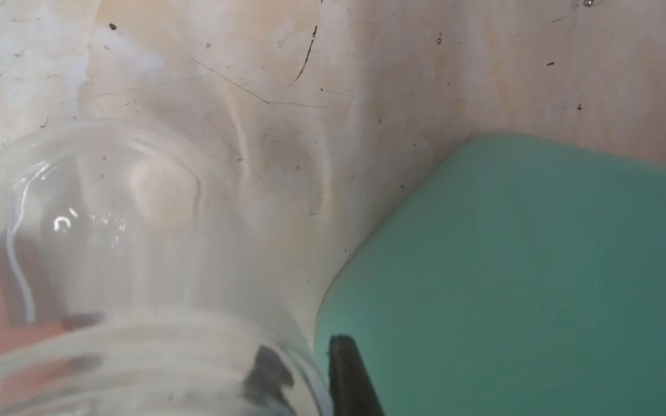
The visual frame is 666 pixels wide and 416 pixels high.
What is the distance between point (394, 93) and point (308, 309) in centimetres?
11.7

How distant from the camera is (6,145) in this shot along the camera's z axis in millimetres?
136

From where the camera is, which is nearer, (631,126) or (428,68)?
(428,68)

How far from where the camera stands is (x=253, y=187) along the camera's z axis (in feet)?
0.634

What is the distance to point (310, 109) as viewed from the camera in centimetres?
19.4

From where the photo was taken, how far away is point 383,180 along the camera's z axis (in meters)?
0.233

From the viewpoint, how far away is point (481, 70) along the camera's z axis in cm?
24.3

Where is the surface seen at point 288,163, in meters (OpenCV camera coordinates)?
(-0.022, -0.021, 0.198)

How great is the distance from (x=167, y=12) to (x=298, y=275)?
0.135 metres

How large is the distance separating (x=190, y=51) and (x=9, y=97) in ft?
0.210

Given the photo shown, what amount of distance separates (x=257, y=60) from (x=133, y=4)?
5.3cm

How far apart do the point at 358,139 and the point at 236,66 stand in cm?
7.5

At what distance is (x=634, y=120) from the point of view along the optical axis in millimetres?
344

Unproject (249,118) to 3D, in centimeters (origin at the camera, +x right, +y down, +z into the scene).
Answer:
(-3.7, -3.8, 17.9)

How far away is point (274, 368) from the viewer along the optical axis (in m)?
0.089

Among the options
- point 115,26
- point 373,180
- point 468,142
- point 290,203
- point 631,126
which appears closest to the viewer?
point 115,26

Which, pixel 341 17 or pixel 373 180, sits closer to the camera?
pixel 341 17

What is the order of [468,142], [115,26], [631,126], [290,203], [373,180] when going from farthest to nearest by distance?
[631,126] → [468,142] → [373,180] → [290,203] → [115,26]

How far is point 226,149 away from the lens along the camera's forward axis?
179mm

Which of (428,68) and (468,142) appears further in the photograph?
(468,142)

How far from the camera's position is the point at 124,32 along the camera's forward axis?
0.464 feet

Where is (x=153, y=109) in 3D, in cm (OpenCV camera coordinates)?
(-7.1, -3.6, 15.7)

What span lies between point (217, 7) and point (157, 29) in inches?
0.99
